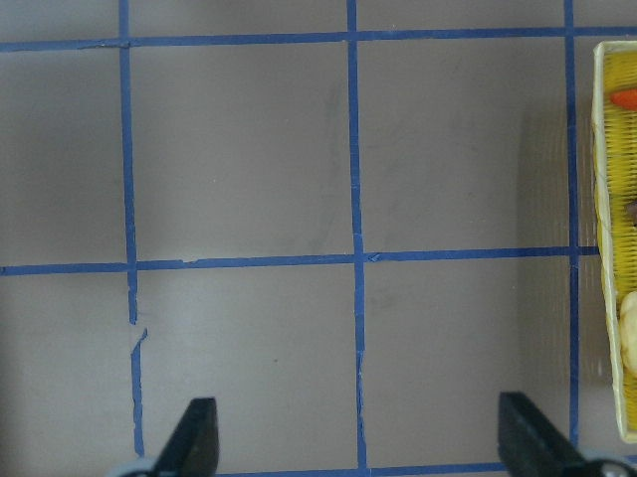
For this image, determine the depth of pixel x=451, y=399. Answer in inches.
20.0
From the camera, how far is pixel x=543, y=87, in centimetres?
49.2
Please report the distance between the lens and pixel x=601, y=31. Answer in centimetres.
49.0
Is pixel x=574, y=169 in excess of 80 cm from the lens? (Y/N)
N.
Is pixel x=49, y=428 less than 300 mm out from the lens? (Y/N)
N.
